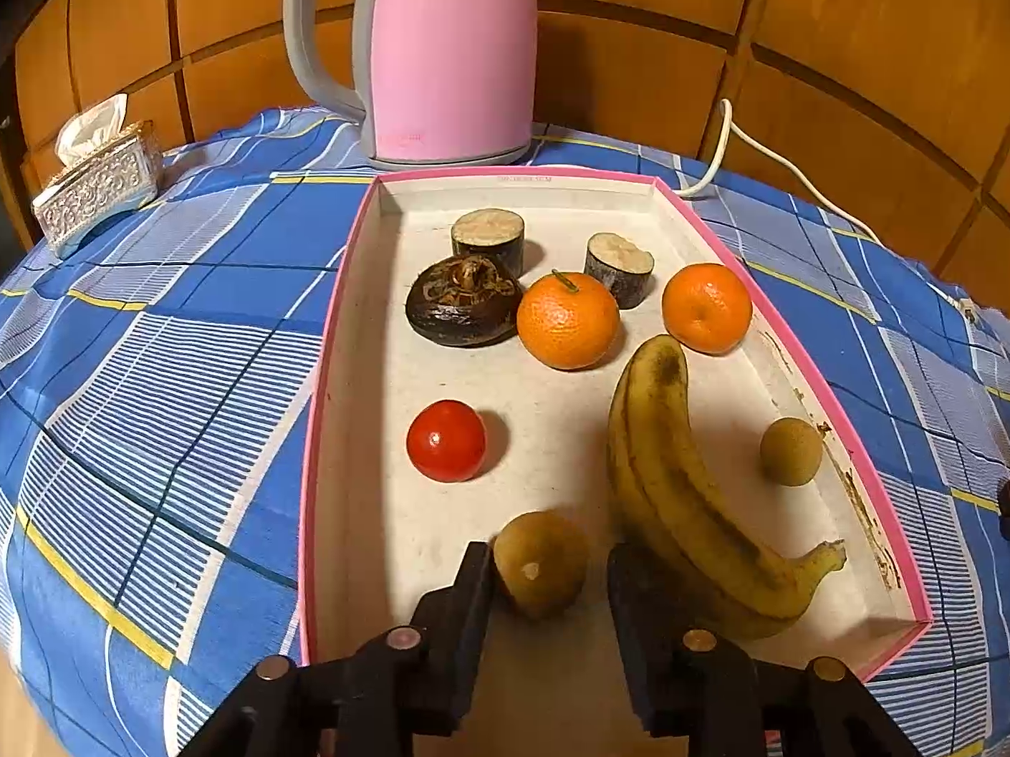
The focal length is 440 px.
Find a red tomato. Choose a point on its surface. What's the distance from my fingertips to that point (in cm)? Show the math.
Where the fingertips would meet: at (548, 554), depth: about 13.1 cm
Red tomato: at (445, 442), depth: about 12.8 cm
Forward = object depth - fingertip depth = 12.8 - 13.1 = -0.3 cm
Right of the fingertips: about -3.0 cm
Down from the fingertips: about -3.4 cm
Total distance = sqrt(forward^2 + right^2 + down^2) = sqrt((-0.3)^2 + (-3.0)^2 + (-3.4)^2) = 4.5 cm
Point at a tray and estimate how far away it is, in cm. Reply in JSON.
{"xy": [549, 740], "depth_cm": 10.2}
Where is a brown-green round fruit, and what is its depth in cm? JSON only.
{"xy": [792, 442], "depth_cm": 14.8}
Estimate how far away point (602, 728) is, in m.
0.11
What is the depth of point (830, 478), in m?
0.15
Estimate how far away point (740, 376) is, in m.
0.19
